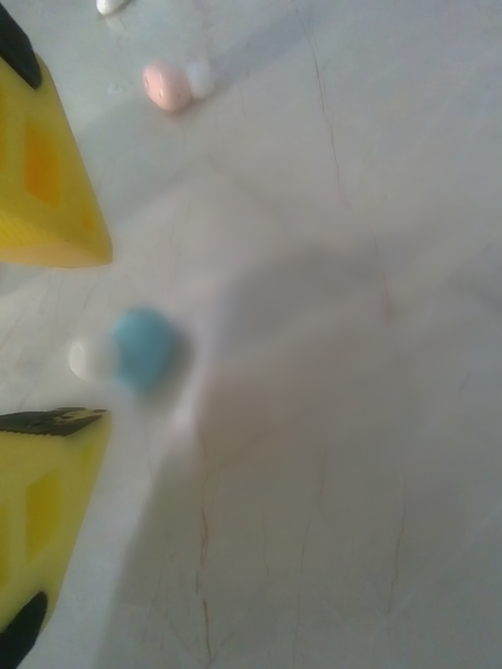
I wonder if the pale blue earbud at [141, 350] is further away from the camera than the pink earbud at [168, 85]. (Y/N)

N

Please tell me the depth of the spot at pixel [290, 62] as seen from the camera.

Around 6.2 inches

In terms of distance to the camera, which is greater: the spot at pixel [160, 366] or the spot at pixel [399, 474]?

The spot at pixel [160, 366]

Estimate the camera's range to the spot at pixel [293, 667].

Around 3.2 inches

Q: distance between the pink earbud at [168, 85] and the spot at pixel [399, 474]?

Around 5.9 inches

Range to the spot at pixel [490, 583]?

Around 3.1 inches

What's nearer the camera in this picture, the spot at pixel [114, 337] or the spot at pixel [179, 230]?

The spot at pixel [114, 337]

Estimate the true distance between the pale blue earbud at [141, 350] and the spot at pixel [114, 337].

Around 0.3 inches

